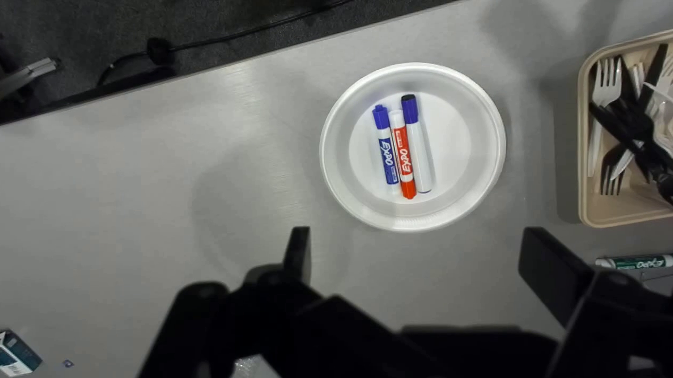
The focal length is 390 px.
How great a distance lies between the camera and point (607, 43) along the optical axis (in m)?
0.42

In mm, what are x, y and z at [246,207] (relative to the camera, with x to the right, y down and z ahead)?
(-130, 26, 565)

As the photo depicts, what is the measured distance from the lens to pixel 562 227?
53.7cm

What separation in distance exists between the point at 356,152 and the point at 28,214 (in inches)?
20.26

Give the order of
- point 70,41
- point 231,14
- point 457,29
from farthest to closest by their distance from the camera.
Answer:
point 70,41 → point 231,14 → point 457,29

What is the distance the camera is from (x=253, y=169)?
535 mm

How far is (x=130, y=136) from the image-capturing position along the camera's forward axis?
1.726 ft

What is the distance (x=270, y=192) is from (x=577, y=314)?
0.48 m

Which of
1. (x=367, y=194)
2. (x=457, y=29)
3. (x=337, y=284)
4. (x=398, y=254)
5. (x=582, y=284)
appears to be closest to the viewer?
(x=582, y=284)

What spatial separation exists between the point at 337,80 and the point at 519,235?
1.099ft

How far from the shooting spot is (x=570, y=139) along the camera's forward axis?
0.48 meters

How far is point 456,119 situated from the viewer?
473 mm

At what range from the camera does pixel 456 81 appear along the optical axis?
43.1cm

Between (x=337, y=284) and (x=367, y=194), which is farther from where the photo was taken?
(x=337, y=284)

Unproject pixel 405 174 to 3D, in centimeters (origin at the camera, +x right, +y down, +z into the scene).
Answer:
(8.8, -1.9, 49.5)

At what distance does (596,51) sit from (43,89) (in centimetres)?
155.0

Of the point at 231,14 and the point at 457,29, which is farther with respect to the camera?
the point at 231,14

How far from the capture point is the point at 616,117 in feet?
1.45

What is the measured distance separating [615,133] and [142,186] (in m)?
0.61

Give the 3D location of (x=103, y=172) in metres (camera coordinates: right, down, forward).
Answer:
(-0.330, -0.023, 0.556)

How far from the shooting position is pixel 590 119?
1.486 ft

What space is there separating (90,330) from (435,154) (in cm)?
69.1

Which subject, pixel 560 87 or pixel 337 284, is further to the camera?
pixel 337 284
